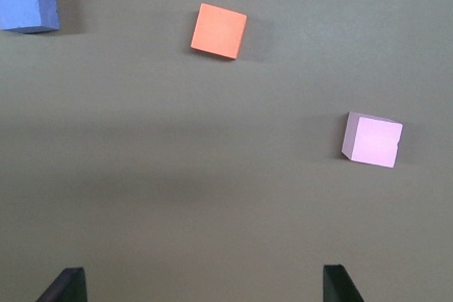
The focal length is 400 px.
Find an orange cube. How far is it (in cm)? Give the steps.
Location: (220, 26)
Edge pixels: (196, 25), (242, 37)
Size in pixels = √((242 - 196)² + (37 - 25)²) = 48 px
True size ≈ 6.2 cm
Depth = focal length · true size / size in pixels = 400 · 6.2 / 48 = 51.7 cm
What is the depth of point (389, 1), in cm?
57.5
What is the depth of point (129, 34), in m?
0.594
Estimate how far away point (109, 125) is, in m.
0.614
